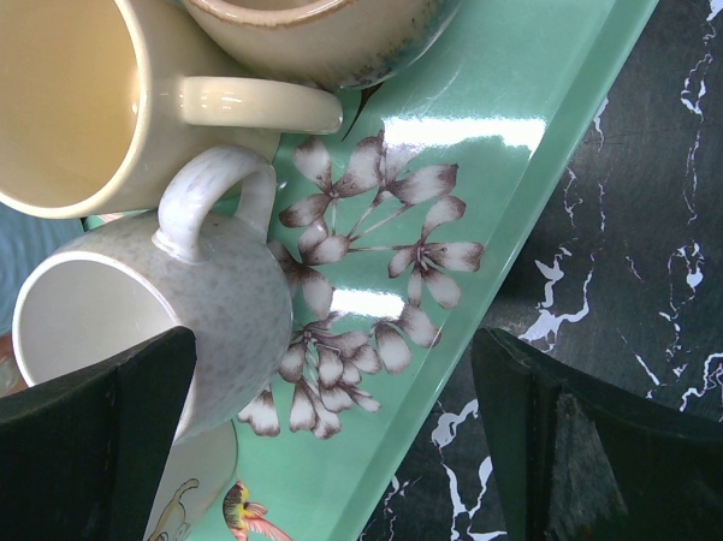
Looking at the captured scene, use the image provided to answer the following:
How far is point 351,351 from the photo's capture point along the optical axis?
0.237m

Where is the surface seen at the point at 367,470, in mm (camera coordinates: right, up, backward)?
(3, -107, -250)

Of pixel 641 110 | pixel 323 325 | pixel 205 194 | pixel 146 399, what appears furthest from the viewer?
pixel 323 325

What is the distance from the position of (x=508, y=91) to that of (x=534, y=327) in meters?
0.104

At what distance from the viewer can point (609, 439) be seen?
0.073 meters

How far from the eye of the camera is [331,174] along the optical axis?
0.220 m

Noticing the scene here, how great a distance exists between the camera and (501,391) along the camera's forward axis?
0.122m

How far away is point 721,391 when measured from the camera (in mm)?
204

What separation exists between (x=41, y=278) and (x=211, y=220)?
0.062 m

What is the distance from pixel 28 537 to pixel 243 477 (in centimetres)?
21.5

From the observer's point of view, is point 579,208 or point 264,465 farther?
point 264,465

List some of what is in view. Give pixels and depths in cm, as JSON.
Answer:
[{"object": "off-white cup", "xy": [201, 302], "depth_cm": 15.8}]

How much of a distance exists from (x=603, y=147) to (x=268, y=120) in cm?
13.8

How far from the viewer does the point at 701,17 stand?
0.588ft

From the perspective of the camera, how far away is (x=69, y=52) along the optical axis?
0.183 metres

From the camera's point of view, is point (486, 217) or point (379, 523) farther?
point (379, 523)

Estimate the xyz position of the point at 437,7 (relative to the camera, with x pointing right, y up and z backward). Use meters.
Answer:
(0.022, 0.078, -0.141)

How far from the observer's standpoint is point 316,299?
23.5 centimetres
